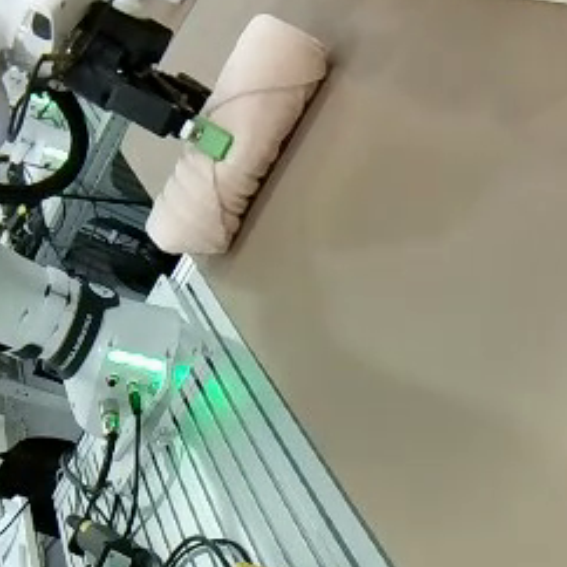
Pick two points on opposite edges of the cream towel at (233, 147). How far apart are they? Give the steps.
Actual span ≈ 21.5 cm
Opposite edges: (178, 252), (297, 29)
Span in pixels = √((297 - 178)² + (252 - 29)²) = 253 px
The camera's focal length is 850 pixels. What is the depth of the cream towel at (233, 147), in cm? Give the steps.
Depth = focal length × actual span / span in pixels = 850 × 21.5 / 253 = 72.2 cm
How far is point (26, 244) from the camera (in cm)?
206.4
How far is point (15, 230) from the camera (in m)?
2.180
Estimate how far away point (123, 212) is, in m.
2.129
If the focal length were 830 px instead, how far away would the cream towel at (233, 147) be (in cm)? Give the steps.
Depth = focal length × actual span / span in pixels = 830 × 21.5 / 253 = 70.5 cm
